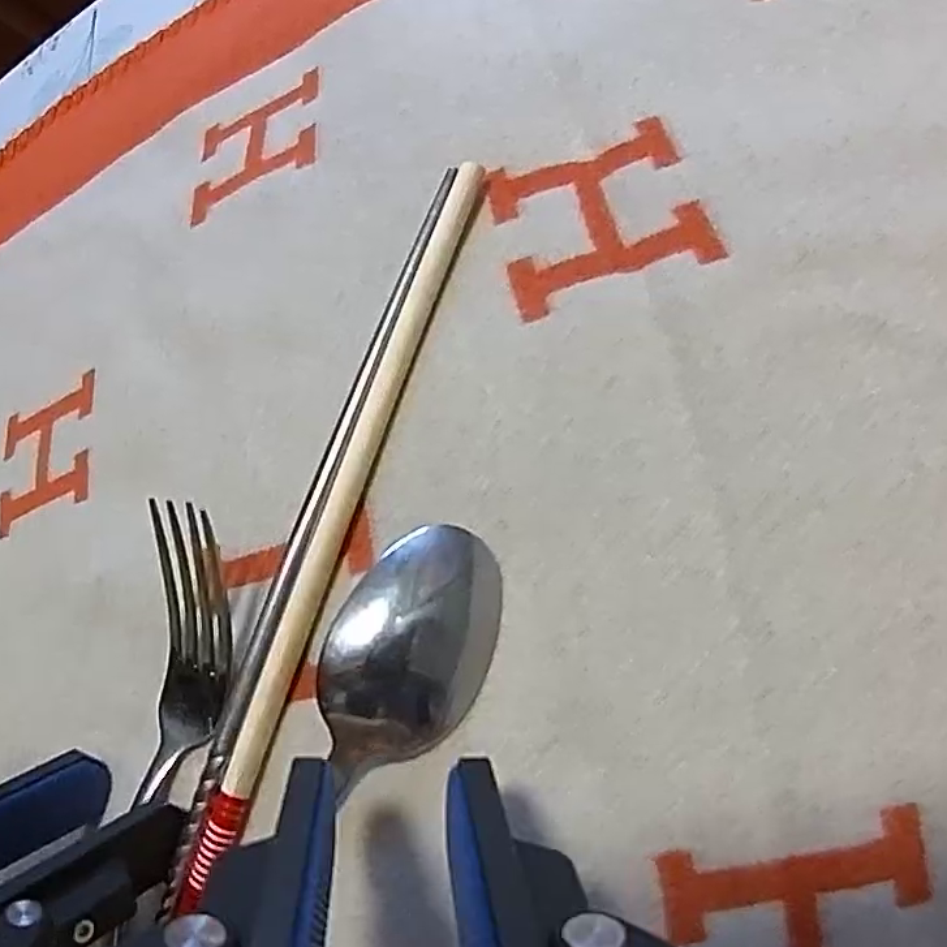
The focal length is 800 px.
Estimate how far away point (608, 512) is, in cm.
14.0
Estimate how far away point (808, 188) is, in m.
0.133
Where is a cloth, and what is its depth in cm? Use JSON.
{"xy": [916, 391], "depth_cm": 11.6}
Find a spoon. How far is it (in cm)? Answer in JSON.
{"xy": [409, 638], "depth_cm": 14.2}
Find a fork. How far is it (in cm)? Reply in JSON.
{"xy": [199, 614], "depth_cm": 17.5}
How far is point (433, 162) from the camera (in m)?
0.182
